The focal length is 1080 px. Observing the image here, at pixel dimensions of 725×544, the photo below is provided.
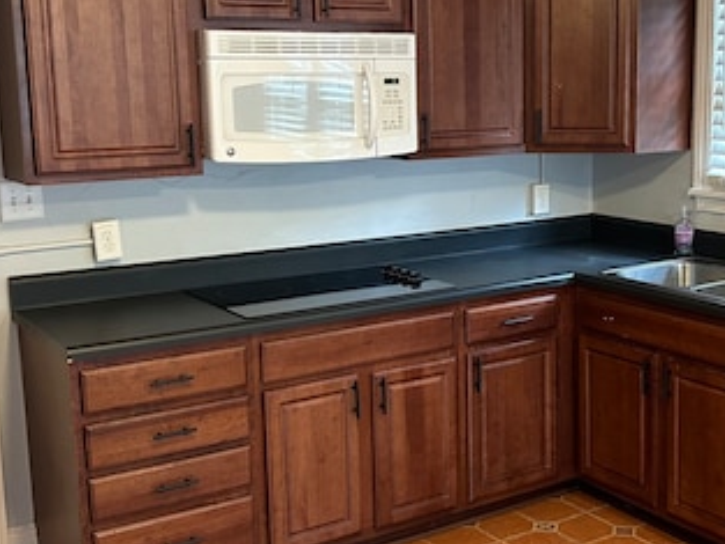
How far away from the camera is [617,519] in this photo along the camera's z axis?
12.4 ft

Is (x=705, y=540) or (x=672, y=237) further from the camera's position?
(x=672, y=237)

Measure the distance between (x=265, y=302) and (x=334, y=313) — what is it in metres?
0.38

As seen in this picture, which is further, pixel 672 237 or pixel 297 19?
pixel 672 237

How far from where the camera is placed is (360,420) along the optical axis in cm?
354

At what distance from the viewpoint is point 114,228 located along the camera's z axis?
3603 millimetres

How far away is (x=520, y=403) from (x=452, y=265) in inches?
23.8

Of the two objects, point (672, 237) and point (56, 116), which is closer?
point (56, 116)

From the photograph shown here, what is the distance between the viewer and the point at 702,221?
4062 mm

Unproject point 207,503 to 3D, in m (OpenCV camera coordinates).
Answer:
(-0.45, 0.69, 3.32)

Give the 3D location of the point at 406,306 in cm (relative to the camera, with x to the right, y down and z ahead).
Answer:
(15, 11, 356)

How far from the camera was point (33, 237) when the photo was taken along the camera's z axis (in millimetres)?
3530

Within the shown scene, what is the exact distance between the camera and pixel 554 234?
451cm

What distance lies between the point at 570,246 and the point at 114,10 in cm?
210

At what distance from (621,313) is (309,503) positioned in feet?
4.02

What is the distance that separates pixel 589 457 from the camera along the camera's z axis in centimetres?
393

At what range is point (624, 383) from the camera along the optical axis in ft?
12.2

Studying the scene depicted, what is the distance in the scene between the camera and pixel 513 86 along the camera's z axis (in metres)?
3.97

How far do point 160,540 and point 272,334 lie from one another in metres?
0.67

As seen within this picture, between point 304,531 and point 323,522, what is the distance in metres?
0.07

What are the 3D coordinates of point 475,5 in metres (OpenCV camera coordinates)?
(0.41, -0.96, 3.84)
